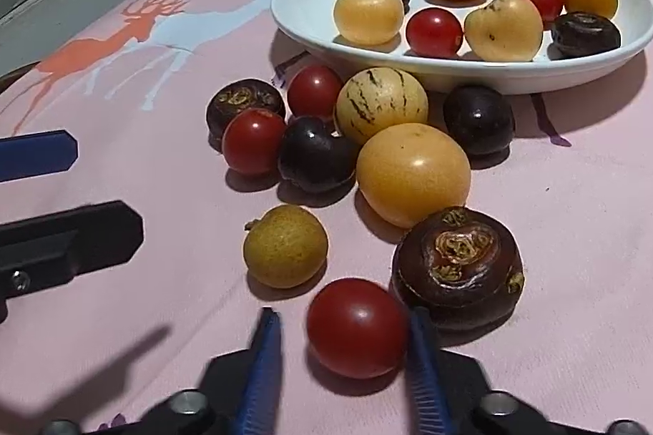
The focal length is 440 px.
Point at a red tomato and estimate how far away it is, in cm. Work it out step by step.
Pixel: (357, 336)
Opposite edges: (305, 329), (408, 329)
Apparent size = 408 - 305 = 103 px
Physical size ≈ 2.8 cm
Distance = focal length · physical size / apparent size = 440 · 2.8 / 103 = 12.0 cm
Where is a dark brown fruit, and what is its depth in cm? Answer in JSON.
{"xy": [456, 265], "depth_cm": 12.7}
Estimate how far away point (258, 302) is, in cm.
15.1
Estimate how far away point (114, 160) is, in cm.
22.4
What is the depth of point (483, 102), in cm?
17.4
